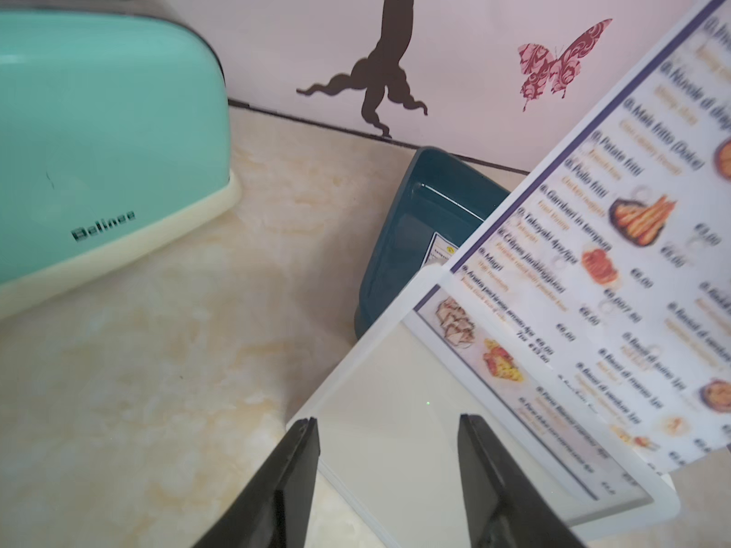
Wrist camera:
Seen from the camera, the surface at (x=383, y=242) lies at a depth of 34.5 cm.
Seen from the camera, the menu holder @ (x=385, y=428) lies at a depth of 21.3 cm.
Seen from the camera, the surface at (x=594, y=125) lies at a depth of 12.8 cm.
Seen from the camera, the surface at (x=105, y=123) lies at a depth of 21.2 cm.
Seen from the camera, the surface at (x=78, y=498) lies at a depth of 22.7 cm.
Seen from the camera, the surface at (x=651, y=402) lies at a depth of 14.0 cm.
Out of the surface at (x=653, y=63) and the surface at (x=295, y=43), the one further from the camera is the surface at (x=295, y=43).
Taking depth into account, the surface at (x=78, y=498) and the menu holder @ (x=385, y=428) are 21.4 cm apart.
